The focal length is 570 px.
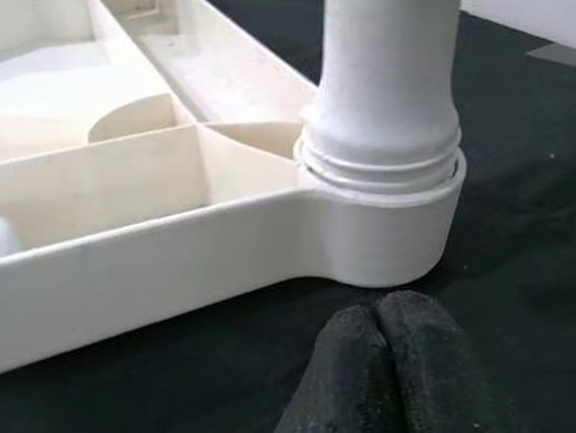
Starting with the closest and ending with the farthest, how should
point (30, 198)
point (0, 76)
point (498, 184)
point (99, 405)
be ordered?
point (99, 405) → point (30, 198) → point (498, 184) → point (0, 76)

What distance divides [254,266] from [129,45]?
0.157 meters

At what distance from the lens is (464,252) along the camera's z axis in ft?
0.679

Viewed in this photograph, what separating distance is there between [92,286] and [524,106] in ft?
0.865

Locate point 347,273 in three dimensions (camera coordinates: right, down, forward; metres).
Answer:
(0.020, 0.019, 0.185)

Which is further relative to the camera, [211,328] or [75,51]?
[75,51]

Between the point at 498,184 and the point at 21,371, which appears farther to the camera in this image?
the point at 498,184

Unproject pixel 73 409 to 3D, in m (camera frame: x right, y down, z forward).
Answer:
(-0.058, 0.052, 0.155)

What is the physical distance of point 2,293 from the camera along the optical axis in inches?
6.00

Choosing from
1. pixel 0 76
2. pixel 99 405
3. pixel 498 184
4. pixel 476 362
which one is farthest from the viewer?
pixel 0 76

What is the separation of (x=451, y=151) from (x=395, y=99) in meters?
0.026

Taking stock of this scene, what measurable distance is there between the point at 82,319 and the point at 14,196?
0.052m

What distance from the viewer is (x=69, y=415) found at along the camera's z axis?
0.502 feet

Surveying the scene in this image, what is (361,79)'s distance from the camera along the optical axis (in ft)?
0.528

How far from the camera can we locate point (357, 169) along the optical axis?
0.170m

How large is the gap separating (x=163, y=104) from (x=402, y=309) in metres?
0.170

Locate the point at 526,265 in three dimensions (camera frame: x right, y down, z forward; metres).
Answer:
(0.088, 0.018, 0.201)

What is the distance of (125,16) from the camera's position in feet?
1.348

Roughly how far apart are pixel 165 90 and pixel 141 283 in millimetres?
97

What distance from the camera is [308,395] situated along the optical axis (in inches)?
2.77

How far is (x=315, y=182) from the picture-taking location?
17.6 centimetres

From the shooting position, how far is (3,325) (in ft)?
0.513

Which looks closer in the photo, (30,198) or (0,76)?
(30,198)
